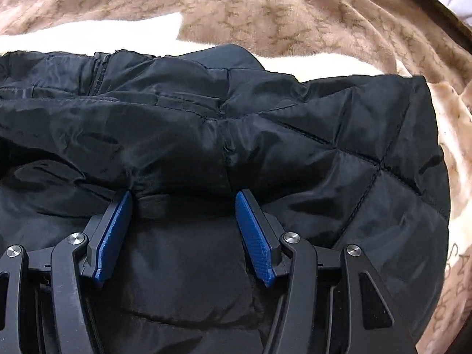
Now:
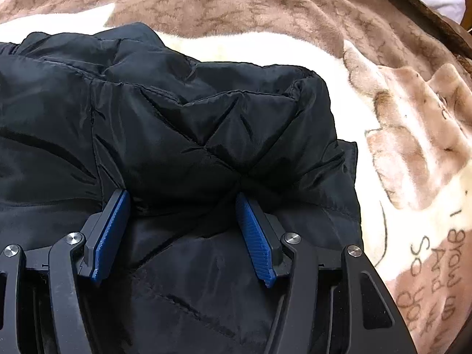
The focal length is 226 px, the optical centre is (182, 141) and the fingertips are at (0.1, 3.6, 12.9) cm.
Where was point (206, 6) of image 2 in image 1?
[276, 22]
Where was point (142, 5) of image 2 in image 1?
[213, 18]
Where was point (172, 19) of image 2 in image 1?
[247, 36]
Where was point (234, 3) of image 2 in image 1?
[302, 20]
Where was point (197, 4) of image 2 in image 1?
[267, 19]
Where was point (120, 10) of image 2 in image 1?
[190, 22]
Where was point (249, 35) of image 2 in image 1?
[321, 56]
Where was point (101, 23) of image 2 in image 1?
[174, 37]
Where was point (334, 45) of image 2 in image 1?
[389, 66]
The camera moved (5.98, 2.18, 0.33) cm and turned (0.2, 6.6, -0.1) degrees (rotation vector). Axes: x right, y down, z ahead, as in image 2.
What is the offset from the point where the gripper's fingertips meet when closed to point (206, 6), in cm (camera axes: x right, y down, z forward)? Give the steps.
Match in image 1: (276, 22)
Lens distortion: too large to triangulate
Depth by eye ≈ 24.4 cm
Right of the camera ≈ 3.0 cm
Down from the camera ≈ -16.8 cm
From the fingertips = (right, down, depth) - fingertips = (3.0, -16.8, 24.4) - (0.1, 3.6, 12.9) = (2.9, -20.4, 11.5) cm
Between the fingers? no
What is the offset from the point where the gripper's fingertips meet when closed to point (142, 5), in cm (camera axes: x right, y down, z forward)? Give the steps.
Match in image 1: (213, 18)
Lens distortion: too large to triangulate
Depth by eye ≈ 25.1 cm
Right of the camera ≈ -5.1 cm
Down from the camera ≈ -17.5 cm
From the fingertips = (right, down, depth) - fingertips = (-5.1, -17.5, 25.1) - (0.1, 3.6, 12.9) = (-5.2, -21.1, 12.2) cm
Between the fingers? no
